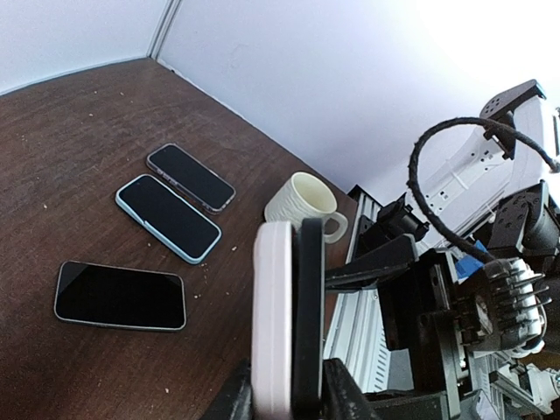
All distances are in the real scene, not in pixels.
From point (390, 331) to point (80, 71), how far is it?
72.8cm

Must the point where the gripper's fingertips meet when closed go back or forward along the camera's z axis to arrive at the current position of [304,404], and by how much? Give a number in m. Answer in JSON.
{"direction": "back", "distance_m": 0.026}

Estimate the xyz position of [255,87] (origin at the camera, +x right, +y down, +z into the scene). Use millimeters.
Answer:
(-86, -343, 716)

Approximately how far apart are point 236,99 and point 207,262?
528 mm

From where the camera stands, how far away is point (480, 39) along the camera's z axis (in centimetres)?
48.8

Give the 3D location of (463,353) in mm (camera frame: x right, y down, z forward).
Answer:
(106, 81, 144)

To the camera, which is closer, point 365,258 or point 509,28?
point 365,258

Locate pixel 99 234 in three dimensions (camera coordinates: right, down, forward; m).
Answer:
(-0.233, 0.018, 0.314)

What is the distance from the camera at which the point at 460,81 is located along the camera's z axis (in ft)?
1.825

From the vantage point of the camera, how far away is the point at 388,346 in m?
0.197

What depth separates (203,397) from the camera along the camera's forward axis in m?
0.262

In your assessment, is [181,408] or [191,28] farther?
[191,28]

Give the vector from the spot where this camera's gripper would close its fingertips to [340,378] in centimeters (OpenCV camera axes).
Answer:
(1.4, -0.7, -1.7)

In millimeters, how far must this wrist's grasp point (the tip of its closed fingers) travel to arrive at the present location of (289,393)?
27

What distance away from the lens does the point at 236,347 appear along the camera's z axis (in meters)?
0.323

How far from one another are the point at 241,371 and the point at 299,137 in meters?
0.723

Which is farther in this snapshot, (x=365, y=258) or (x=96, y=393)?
(x=96, y=393)

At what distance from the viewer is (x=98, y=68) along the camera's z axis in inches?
20.50

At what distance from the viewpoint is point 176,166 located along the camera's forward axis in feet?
1.476

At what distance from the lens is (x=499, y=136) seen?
0.360 m

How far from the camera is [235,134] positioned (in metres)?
0.635

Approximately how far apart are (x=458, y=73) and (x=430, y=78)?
7.3 cm

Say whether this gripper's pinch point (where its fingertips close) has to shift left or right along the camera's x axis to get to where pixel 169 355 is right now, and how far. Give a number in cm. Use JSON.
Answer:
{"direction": "left", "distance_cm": 12.7}

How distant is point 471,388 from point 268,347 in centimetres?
14.8

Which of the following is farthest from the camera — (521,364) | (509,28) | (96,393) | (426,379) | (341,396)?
(521,364)

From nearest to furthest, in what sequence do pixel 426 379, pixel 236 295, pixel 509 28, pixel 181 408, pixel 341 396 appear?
pixel 341 396 < pixel 426 379 < pixel 181 408 < pixel 236 295 < pixel 509 28

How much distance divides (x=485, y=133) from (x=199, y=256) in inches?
17.92
